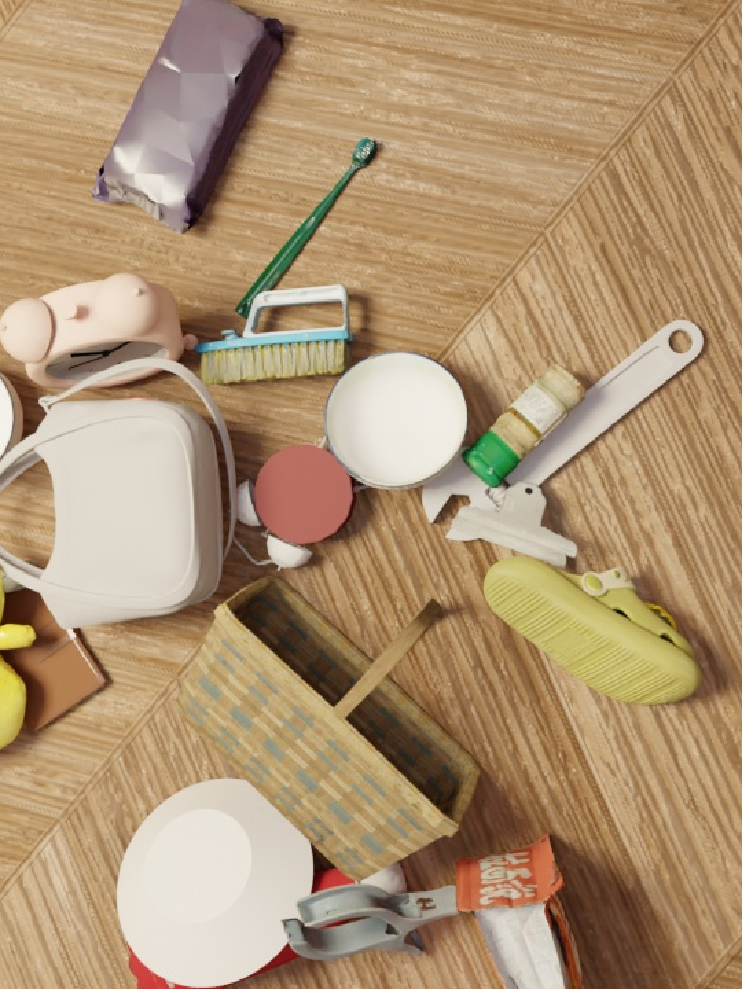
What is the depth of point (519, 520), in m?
1.016
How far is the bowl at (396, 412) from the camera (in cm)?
105.1
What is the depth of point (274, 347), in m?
1.049
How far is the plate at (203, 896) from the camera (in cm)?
104.0
